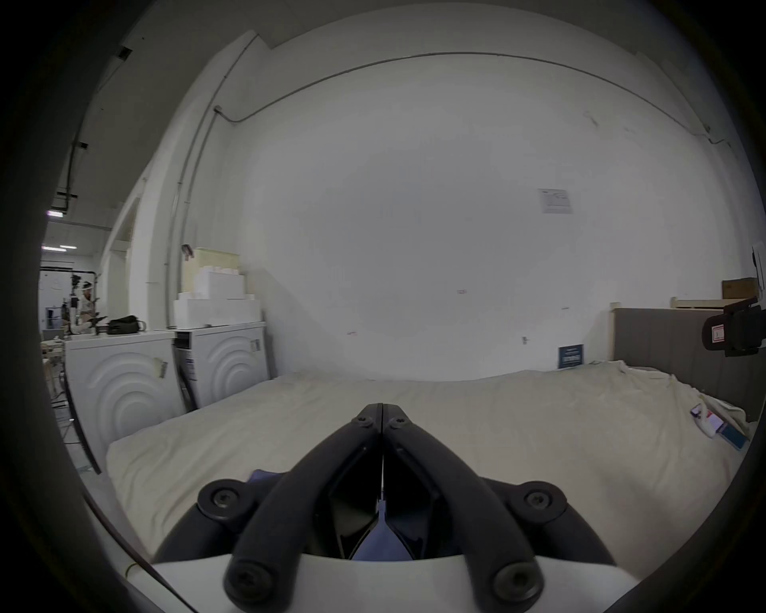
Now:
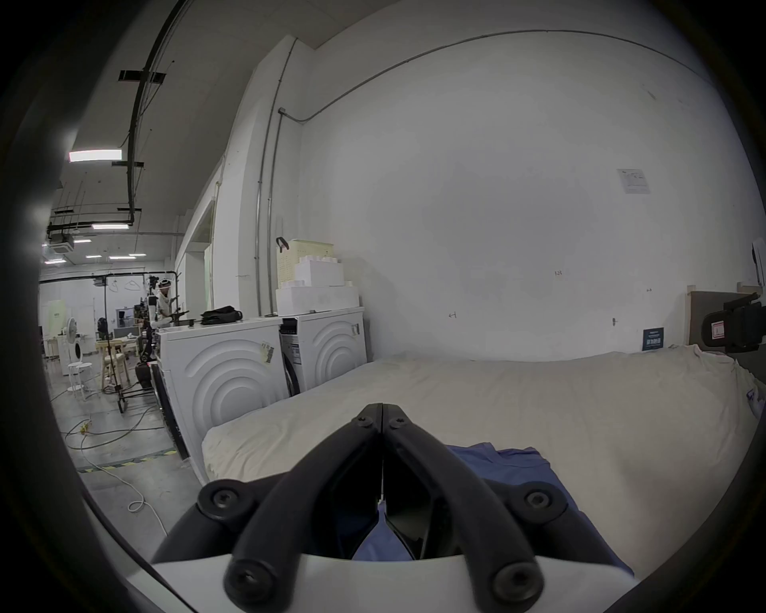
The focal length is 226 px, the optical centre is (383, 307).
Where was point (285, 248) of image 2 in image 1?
[190, 256]
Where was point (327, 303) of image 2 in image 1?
[224, 317]
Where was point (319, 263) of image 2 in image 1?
[218, 275]
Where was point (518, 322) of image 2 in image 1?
[419, 340]
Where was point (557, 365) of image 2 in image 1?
[458, 385]
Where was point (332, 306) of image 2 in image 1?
[231, 320]
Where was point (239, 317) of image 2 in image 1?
[139, 328]
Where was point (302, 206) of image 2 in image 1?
[219, 211]
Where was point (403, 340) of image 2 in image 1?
[304, 356]
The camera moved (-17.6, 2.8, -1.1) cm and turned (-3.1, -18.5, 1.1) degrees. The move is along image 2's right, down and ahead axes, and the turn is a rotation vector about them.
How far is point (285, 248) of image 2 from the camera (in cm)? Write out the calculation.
Same point in image 1: (190, 256)
Lens distortion: too large to triangulate
Depth: about 143.0 cm
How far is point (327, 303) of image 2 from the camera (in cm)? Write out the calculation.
Same point in image 1: (224, 317)
Lens distortion: too large to triangulate
Depth: about 133.2 cm
